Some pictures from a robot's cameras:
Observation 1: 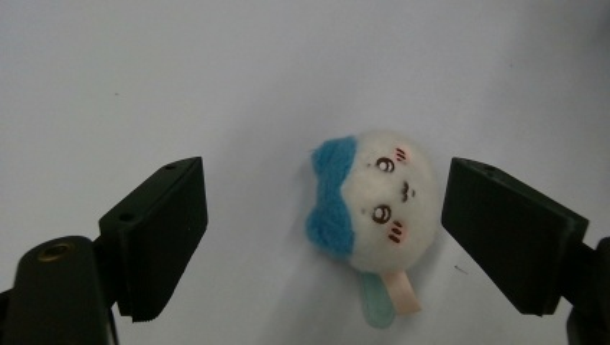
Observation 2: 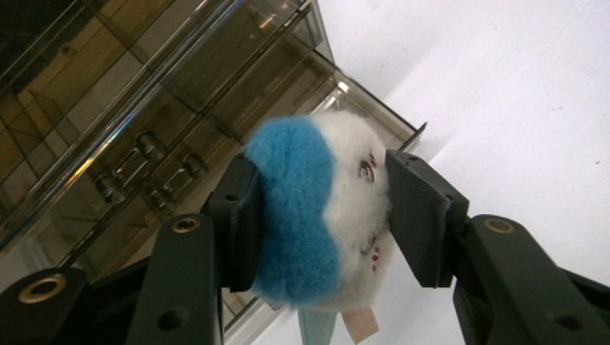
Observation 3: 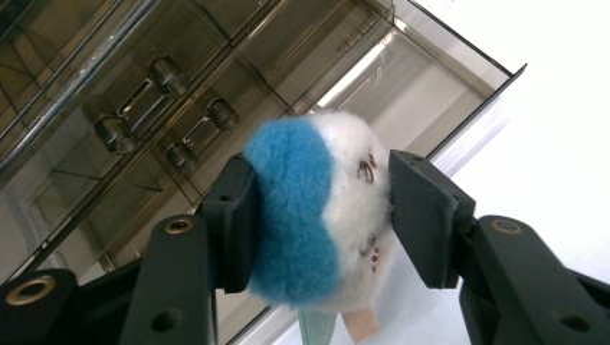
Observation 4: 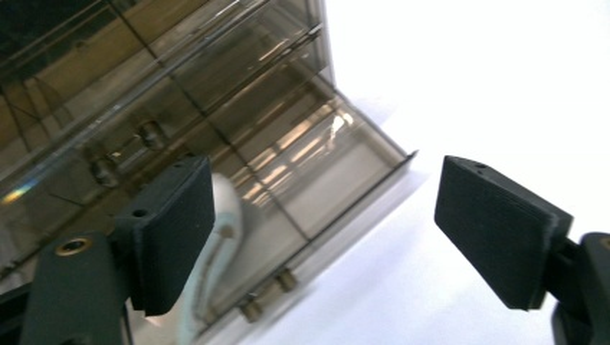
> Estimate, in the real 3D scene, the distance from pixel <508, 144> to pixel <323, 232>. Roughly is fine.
Close to 0.13 metres.
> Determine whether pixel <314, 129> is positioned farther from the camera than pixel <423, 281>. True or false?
True.
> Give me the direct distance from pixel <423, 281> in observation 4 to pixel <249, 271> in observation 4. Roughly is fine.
Roughly 0.10 metres.
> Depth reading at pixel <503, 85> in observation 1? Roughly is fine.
Pixel <503, 85> in observation 1 sits about 0.17 metres away.
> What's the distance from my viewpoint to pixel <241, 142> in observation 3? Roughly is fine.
Looks like 0.17 metres.
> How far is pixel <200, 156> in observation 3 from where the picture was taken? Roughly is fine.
Approximately 0.13 metres.
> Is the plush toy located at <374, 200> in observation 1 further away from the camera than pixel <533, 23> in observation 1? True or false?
False.
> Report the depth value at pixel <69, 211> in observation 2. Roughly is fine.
Depth: 0.13 metres.
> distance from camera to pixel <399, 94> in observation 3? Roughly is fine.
I'd estimate 0.16 metres.
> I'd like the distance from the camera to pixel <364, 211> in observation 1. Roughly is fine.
The depth is 0.12 metres.
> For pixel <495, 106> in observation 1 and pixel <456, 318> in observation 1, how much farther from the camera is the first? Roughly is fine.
That's about 0.03 metres.
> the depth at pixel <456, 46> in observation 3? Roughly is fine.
About 0.15 metres.
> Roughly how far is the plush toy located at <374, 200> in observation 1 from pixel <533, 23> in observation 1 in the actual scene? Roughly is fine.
The distance is about 0.16 metres.
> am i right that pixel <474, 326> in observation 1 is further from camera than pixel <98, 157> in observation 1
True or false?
False.
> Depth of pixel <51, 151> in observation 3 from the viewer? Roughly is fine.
About 0.09 metres.
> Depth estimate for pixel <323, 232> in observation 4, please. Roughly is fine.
Looks like 0.19 metres.
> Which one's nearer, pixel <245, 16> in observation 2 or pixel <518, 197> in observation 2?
Pixel <245, 16> in observation 2.
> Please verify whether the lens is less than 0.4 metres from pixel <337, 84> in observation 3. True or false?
True.
